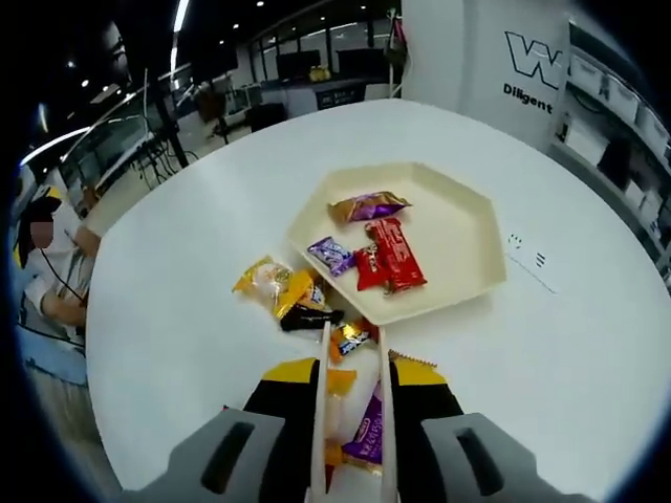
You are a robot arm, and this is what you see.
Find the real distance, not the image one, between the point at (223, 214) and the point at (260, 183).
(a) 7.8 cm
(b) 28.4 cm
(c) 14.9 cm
a

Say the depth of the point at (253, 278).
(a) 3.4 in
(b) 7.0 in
b

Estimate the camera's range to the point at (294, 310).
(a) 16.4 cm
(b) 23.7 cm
a

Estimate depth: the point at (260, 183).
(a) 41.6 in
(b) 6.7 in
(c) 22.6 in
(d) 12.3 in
d

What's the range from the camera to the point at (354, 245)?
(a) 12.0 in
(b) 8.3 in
b

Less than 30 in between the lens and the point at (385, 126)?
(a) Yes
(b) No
a

